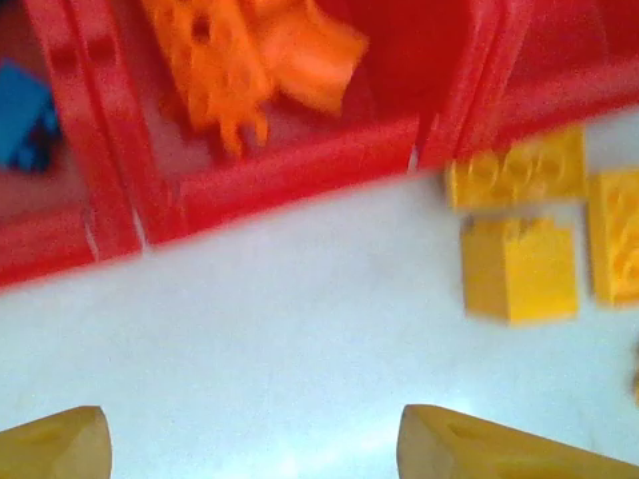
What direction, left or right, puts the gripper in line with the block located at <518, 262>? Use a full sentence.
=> The lateral correction needed for the block located at <518, 262> is to the right.
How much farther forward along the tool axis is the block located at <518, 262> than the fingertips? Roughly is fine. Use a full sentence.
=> The approach depth from the fingertips to the block located at <518, 262> is about 12 cm.
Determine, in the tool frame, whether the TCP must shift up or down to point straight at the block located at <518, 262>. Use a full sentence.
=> In the gripper's own frame, the vertical direction toward the block located at <518, 262> is down.
